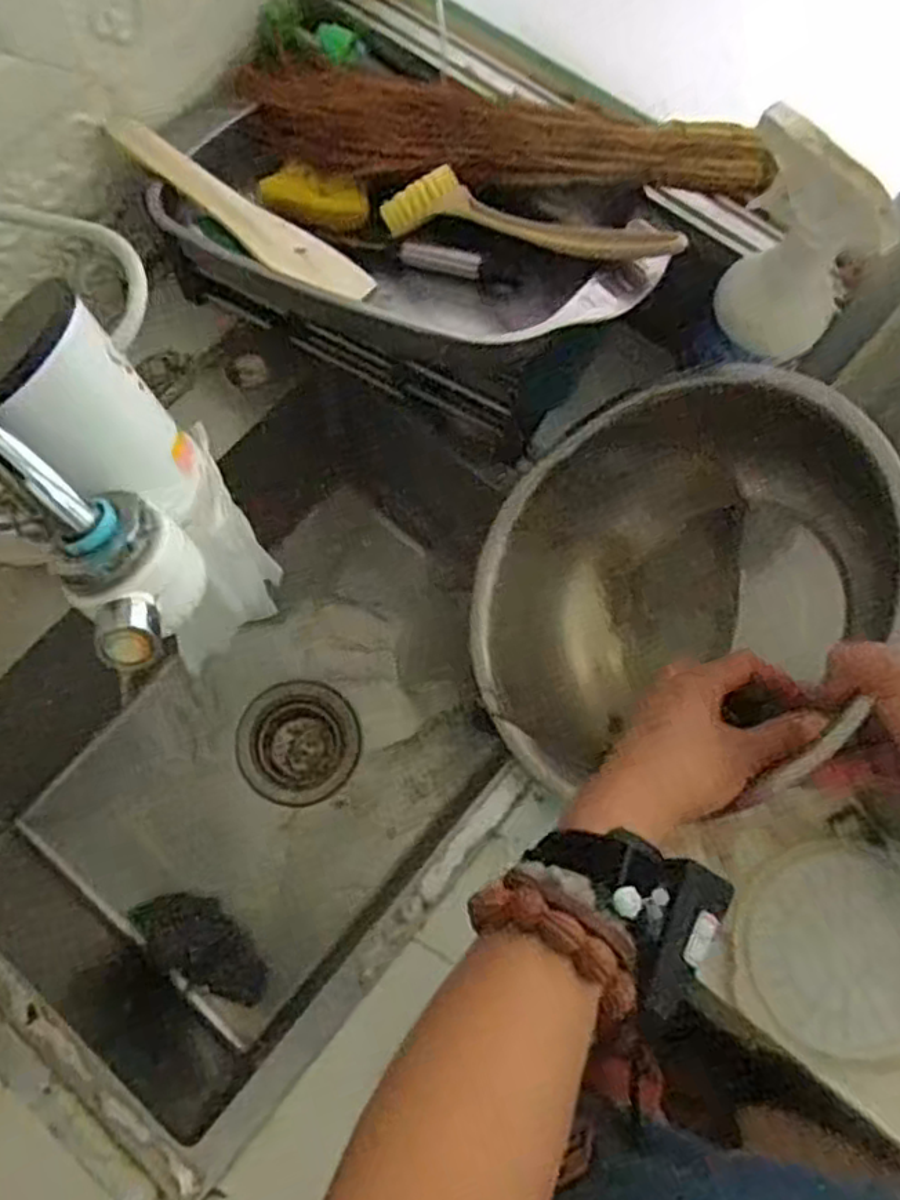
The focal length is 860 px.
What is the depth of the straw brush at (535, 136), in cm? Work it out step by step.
Edge pixels: (236, 89), (773, 174)
Actual span parallel to the image plane ≈ 36.2 cm
Span in pixels = √((773 − 236)² + (174 − 89)²) = 544 px
Distance = focal length × actual span ÷ span in pixels = 860 × 36.2 ÷ 544 = 57.2 cm
